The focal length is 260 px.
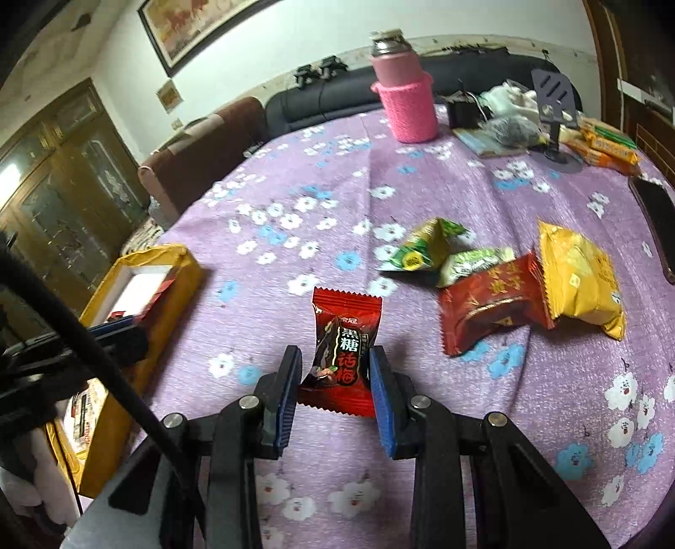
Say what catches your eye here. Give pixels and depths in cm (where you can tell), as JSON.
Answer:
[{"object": "red packet", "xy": [490, 304], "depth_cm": 11.8}, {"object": "yellow packet", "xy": [578, 278]}]

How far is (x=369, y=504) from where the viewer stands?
97 millimetres

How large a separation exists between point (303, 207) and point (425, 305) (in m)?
0.183

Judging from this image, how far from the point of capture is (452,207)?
0.214 metres

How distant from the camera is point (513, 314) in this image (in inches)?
4.54

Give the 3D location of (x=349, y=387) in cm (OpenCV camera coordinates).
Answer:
(0.7, 4.6, 11.2)

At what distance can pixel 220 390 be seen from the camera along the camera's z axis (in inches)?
6.80

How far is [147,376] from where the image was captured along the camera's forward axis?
0.198 metres

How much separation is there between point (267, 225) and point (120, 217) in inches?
123.63

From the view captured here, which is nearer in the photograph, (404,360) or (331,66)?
(404,360)

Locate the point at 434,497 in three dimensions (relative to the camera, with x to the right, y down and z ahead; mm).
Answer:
(23, 48, 41)

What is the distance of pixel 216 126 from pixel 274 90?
0.525m

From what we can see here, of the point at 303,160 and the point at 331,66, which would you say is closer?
the point at 303,160

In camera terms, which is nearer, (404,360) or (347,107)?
(404,360)

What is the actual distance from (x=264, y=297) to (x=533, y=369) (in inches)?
8.32

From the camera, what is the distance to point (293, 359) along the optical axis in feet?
0.352

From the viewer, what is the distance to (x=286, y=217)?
11.42 inches

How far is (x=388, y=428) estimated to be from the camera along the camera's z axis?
70 millimetres
